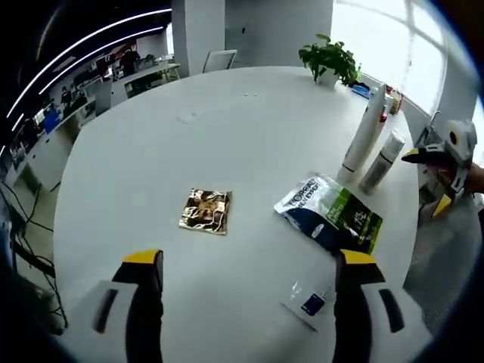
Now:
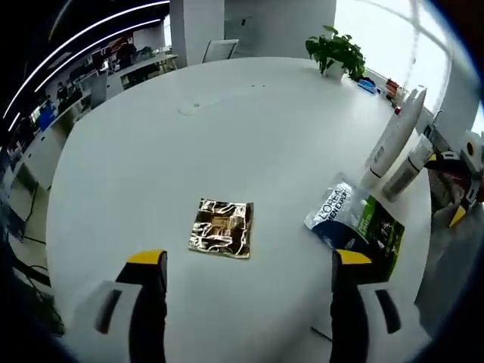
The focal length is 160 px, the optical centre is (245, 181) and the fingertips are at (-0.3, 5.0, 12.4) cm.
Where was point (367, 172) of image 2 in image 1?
[342, 167]
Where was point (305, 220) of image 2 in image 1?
[275, 206]
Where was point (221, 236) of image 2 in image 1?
[204, 217]
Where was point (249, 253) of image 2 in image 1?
[226, 230]
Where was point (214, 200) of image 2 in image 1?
[201, 190]
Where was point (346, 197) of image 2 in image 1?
[317, 188]
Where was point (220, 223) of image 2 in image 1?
[205, 207]
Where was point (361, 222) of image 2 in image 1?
[332, 211]
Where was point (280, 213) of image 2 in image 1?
[254, 200]
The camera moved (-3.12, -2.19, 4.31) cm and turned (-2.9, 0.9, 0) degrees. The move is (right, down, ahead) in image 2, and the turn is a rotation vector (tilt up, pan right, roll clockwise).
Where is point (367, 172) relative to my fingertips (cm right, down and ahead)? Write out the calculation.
Match in image 1: (342, 167)
Lens distortion: too large to triangulate
Estimated depth ~ 19.7 cm
Right of the camera ~ 19.3 cm
Down from the camera ~ -1.4 cm
Offset = (right, down, depth) - fingertips = (19.3, -1.4, 19.7) - (-0.3, 5.0, 12.4) = (19.6, -6.4, 7.3) cm
Would closing now pinch that exact spot? no
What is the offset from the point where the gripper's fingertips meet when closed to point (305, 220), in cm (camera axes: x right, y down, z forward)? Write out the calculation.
Match in image 1: (275, 206)
Lens distortion: too large to triangulate
Estimated depth ~ 17.3 cm
Right of the camera ~ 7.0 cm
Down from the camera ~ 4.6 cm
Offset = (right, down, depth) - fingertips = (7.0, 4.6, 17.3) - (-0.3, 5.0, 12.4) = (7.3, -0.4, 4.9) cm
Would closing now pinch that exact spot? no
